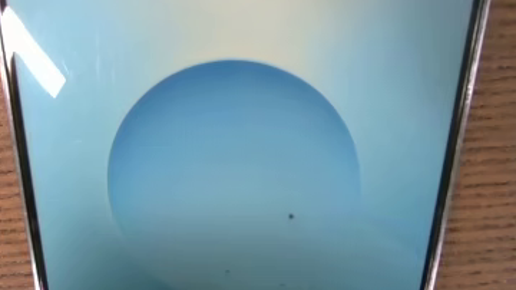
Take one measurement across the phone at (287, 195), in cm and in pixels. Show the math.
Actual span ≈ 7.2 cm
Endpoints: (23, 195), (447, 195)
Span in the image = 447 - 23 = 424 px
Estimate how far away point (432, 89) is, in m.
0.072
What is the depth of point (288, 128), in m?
0.073
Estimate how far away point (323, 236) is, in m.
0.080
